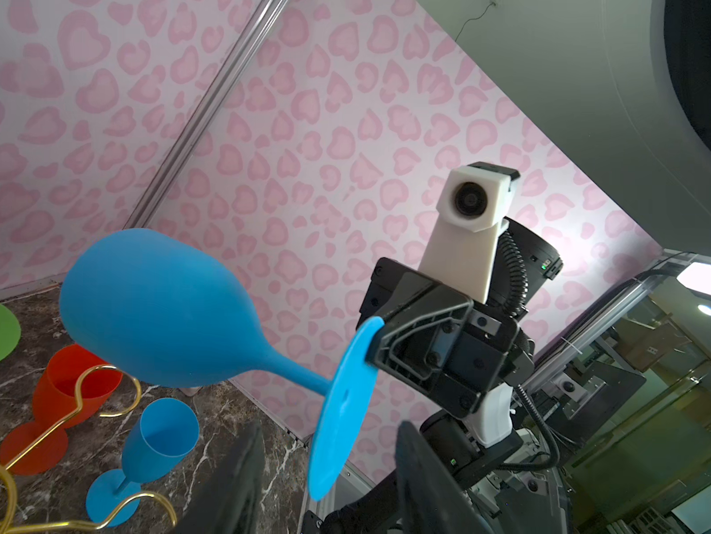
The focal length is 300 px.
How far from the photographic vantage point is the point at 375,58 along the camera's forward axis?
689 millimetres

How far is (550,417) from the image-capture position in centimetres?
80.3

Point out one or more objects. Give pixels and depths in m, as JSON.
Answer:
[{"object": "bowl", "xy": [152, 309], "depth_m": 0.143}]

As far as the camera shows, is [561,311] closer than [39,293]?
No

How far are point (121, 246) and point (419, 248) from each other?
2.272 ft

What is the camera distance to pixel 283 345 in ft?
2.738

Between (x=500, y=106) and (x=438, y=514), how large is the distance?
0.826 metres

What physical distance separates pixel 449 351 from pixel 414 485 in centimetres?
13.4

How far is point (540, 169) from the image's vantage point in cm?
74.7

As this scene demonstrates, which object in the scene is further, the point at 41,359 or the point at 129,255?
the point at 41,359

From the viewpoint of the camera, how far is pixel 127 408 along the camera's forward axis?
20.50 inches

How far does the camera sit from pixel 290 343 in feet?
2.737

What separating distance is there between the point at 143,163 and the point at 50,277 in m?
0.310

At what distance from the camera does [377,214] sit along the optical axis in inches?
30.12

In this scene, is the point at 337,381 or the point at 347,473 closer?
the point at 337,381

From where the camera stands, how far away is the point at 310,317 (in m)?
0.819

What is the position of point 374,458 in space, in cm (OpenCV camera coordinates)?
(5.1, 53.0, 89.4)

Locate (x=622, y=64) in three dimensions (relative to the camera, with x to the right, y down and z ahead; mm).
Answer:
(1496, -1071, 1849)
